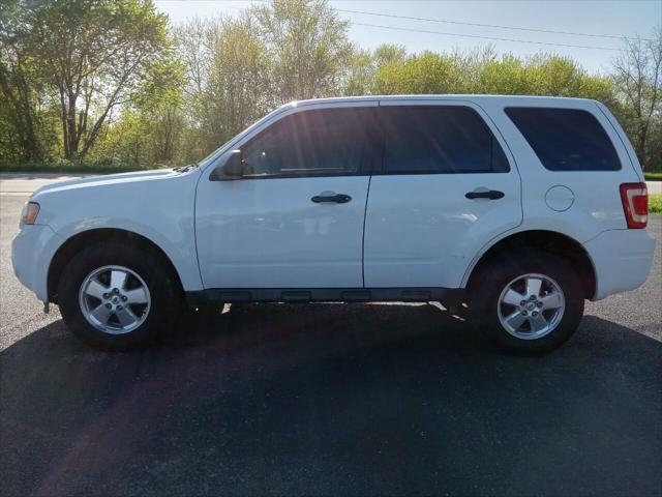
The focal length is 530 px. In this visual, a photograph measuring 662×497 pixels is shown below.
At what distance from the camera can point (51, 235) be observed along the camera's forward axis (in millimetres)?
4055

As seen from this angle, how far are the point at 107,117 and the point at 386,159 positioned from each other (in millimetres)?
37004

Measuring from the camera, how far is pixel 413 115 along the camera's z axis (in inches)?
165

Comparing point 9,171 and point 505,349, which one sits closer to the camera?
point 505,349

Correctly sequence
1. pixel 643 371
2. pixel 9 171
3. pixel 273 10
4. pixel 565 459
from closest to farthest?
pixel 565 459
pixel 643 371
pixel 9 171
pixel 273 10

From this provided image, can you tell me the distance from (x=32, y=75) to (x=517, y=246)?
1400 inches

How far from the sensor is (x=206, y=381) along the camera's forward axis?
373 centimetres

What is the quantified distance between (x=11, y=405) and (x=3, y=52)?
34.5 meters

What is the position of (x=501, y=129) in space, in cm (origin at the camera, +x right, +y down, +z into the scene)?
(132, -92, 414)

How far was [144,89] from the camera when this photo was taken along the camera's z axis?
33.8 metres

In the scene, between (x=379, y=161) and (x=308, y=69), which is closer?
(x=379, y=161)

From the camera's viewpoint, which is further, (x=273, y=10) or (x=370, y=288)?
(x=273, y=10)

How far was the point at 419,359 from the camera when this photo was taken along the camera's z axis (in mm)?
4148

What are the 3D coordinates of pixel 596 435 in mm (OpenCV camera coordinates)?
(1529, 1076, 3078)

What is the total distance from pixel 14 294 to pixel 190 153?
109 ft

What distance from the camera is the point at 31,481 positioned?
2.59 meters

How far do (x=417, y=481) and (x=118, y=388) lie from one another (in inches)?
83.0

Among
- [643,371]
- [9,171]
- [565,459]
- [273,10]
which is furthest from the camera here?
[273,10]

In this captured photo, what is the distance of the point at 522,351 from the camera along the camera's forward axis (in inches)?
164

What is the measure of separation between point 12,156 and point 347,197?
121 feet

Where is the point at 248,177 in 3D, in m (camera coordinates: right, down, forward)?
(-0.62, -0.53, 4.01)

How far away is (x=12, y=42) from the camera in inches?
1204

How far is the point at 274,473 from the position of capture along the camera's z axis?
105 inches
